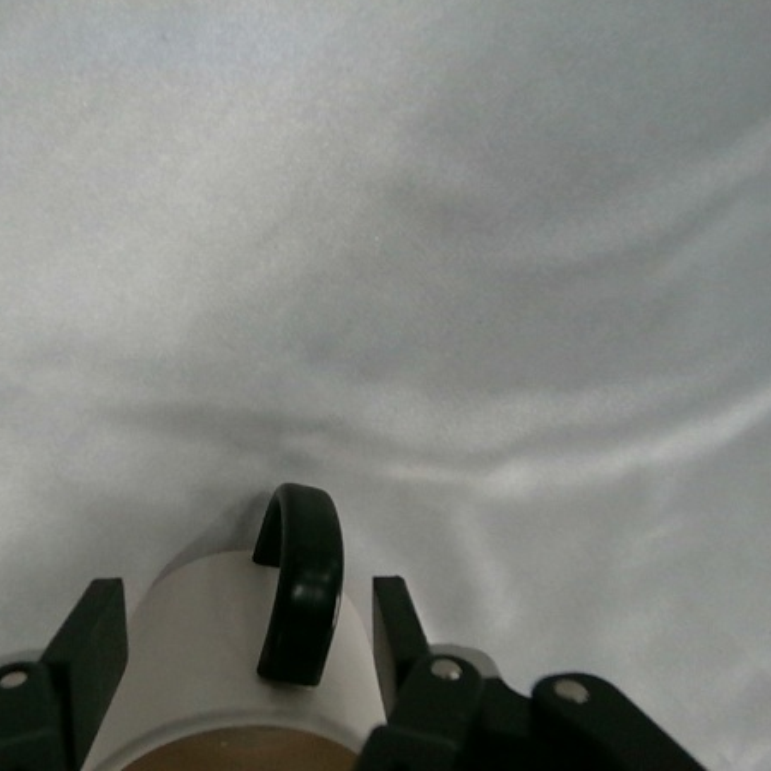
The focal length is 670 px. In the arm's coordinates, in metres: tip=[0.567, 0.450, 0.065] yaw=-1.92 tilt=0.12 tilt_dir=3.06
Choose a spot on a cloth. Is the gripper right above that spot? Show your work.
Cloth: at (127, 240)
Spot straight below the gripper: (253, 498)
Error right in the image ≈ -0.037 m
Error up in the image ≈ 0.086 m
Image right, in the arm's axes = (cos(yaw), sin(yaw)) = (cos(-1.92), sin(-1.92)) = (-0.342, -0.940)
Image up, in the arm's axes = (-sin(yaw), cos(yaw)) = (0.940, -0.342)
Move = error right · image right + error up · image up = -0.037 · (-0.342, -0.940) + 0.086 · (0.940, -0.342) = (0.093, 0.005) m
New position = tip + move = (0.567, 0.450) + (0.093, 0.005) = (0.660, 0.455) m
Distance to move = √(0.093² + 0.005²) = 0.093 m
Lined up (within 0.02 m)? 0.093 ≥ 0.02, so no
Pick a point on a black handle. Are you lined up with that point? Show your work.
Black handle: at (298, 543)
Spot straight below the gripper: (253, 498)
Error right in the image ≈ 0.012 m
Error up in the image ≈ 0.019 m (measured parallel to the ground, though from here the point appears below the landing spot)
Image right, in the arm's axes = (cos(yaw), sin(yaw)) = (cos(-1.92), sin(-1.92)) = (-0.342, -0.940)
Image up, in the arm's axes = (-sin(yaw), cos(yaw)) = (0.940, -0.342)
Move = error right · image right + error up · image up = 0.012 · (-0.342, -0.940) + 0.019 · (0.940, -0.342) = (0.014, -0.018) m
New position = tip + move = (0.567, 0.450) + (0.014, -0.018) = (0.581, 0.432) m
Distance to move = √(0.014² + (-0.018)²) = 0.023 m
Lined up (within 0.02 m)? 0.023 ≥ 0.02, so no
